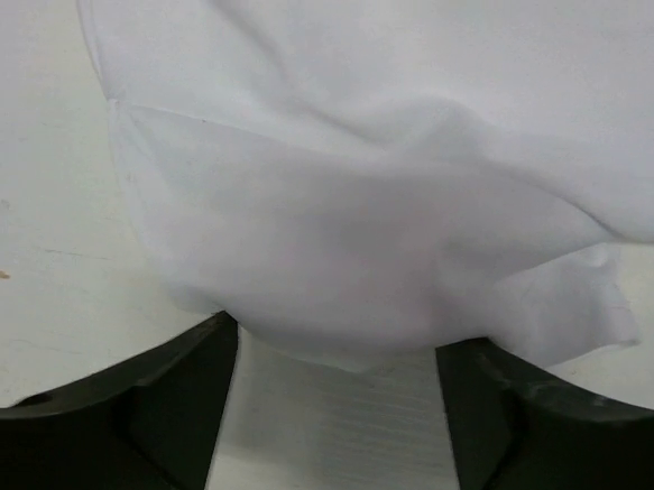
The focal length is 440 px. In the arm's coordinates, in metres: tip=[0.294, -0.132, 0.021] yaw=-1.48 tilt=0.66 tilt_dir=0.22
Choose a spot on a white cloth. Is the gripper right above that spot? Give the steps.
White cloth: at (377, 178)
Spot straight below the gripper: (335, 321)
Error right in the picture ≈ 0.013 m
Error up in the picture ≈ 0.048 m
Picture right, in the arm's axes = (cos(yaw), sin(yaw)) = (cos(-1.48), sin(-1.48)) = (0.091, -0.996)
Picture up, in the arm's axes = (-sin(yaw), cos(yaw)) = (0.996, 0.091)
Move = error right * picture right + error up * picture up = 0.013 * (0.091, -0.996) + 0.048 * (0.996, 0.091) = (0.049, -0.009) m
New position = tip + move = (0.294, -0.132) + (0.049, -0.009) = (0.343, -0.141) m
Distance to move = sqrt(0.049^2 + (-0.009)^2) = 0.050 m
Lined up (within 0.02 m)? 0.050 >= 0.02, so no
